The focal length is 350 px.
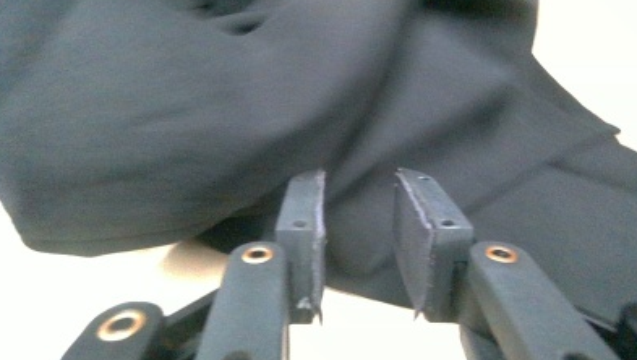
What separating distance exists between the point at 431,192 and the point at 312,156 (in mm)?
44

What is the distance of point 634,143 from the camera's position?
0.662 ft

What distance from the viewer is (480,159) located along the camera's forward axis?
185 mm

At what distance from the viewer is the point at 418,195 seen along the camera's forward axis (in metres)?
0.09

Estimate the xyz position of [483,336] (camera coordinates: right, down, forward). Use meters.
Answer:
(0.031, 0.029, 0.065)

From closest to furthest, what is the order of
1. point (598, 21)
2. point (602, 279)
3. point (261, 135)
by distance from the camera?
point (261, 135) < point (602, 279) < point (598, 21)

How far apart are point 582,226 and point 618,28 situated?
0.20m

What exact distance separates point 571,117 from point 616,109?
0.04 metres

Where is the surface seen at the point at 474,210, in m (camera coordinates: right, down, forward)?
(0.078, 0.015, 0.175)

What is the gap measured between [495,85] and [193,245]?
0.562 feet

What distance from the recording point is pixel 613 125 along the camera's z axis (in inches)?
8.14

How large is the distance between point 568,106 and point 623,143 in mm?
37

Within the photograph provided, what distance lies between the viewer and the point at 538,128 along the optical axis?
19.7cm

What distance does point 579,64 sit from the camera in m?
0.23

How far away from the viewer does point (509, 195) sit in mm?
181

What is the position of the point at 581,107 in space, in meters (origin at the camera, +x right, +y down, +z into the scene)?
(0.160, -0.044, 0.209)

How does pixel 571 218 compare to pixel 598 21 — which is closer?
pixel 571 218

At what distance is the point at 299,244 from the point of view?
0.08 meters

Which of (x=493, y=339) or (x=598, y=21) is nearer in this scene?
(x=493, y=339)

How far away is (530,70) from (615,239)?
0.10 m

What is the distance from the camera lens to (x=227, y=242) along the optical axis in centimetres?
14.3

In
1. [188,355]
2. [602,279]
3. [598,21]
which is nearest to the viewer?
[188,355]
